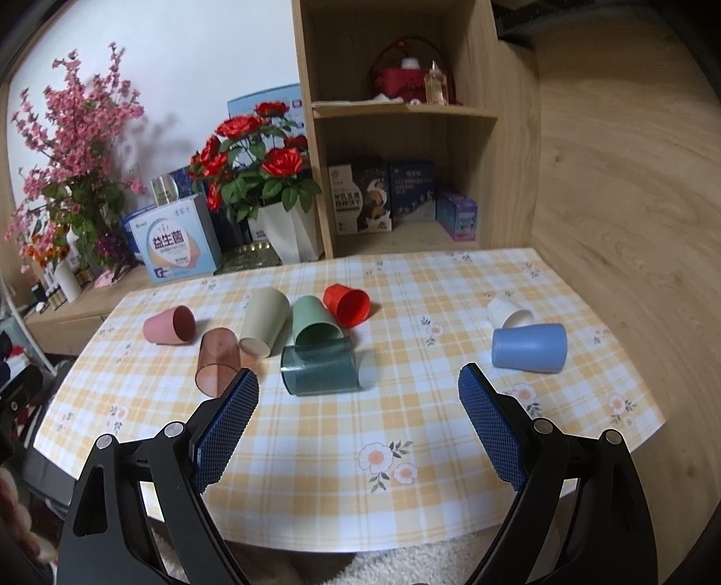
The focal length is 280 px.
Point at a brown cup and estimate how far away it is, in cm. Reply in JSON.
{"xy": [219, 358], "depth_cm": 34.1}
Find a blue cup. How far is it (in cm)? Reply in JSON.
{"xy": [534, 348], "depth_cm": 31.0}
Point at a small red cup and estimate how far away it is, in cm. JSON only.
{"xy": [349, 305], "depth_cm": 46.9}
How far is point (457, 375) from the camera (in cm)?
36.1
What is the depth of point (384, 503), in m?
0.230
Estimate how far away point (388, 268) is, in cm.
61.6
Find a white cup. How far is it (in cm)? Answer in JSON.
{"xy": [504, 313], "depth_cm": 37.7}
